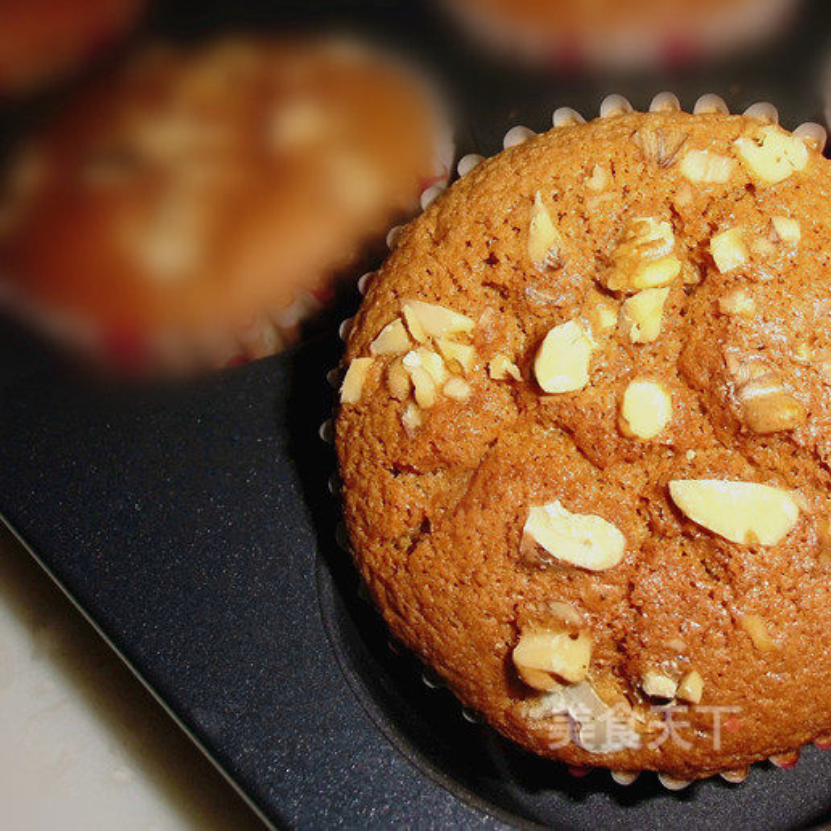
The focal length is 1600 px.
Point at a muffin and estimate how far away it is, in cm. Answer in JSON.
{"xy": [669, 445], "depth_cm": 15.6}
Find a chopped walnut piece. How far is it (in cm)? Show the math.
Location: (738, 509)
Edge pixels: (667, 488), (796, 520)
Span in pixels = √((796 - 667)² + (520 - 488)²) = 133 px
Physical span ≈ 1.3 cm
Depth = focal length · physical span / span in pixels = 1600 · 1.3 / 133 = 15.6 cm
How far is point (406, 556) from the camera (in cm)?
16.1
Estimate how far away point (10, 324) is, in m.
0.192
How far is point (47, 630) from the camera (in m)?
0.203
